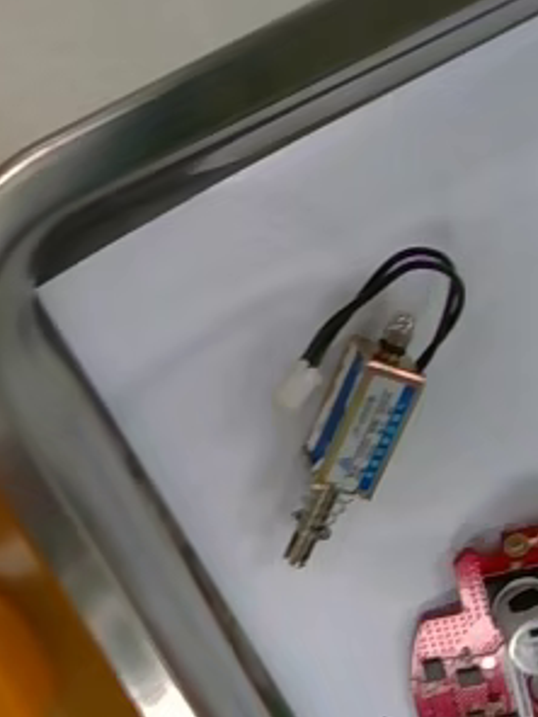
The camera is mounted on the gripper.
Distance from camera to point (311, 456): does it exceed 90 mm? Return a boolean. True
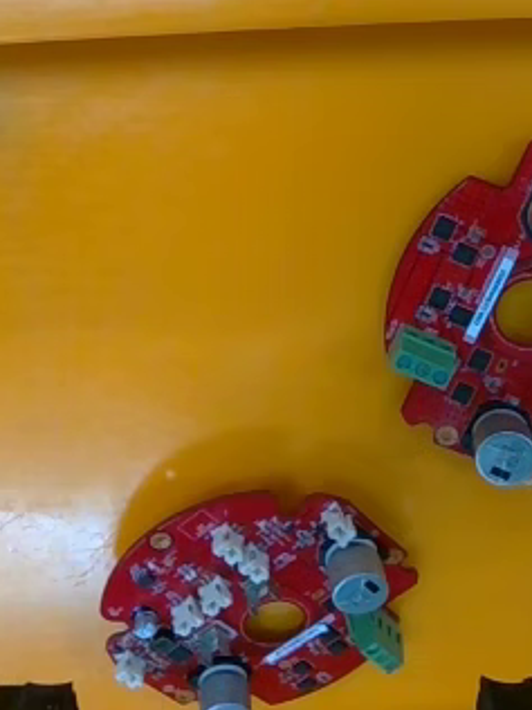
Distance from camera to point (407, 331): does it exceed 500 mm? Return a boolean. False
